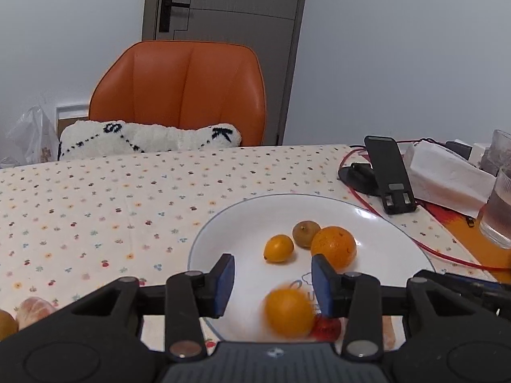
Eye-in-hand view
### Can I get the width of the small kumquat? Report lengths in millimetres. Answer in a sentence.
That'd be about 26 millimeters.

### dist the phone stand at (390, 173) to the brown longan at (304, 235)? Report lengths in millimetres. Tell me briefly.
194 millimeters or so.

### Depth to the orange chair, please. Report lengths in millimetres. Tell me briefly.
About 740 millimeters from the camera.

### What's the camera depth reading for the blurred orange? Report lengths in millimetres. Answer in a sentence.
I'd say 190 millimeters.

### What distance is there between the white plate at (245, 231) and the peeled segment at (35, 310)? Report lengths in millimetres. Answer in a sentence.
My estimate is 200 millimeters.

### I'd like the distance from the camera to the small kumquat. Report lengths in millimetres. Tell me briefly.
262 millimeters from the camera.

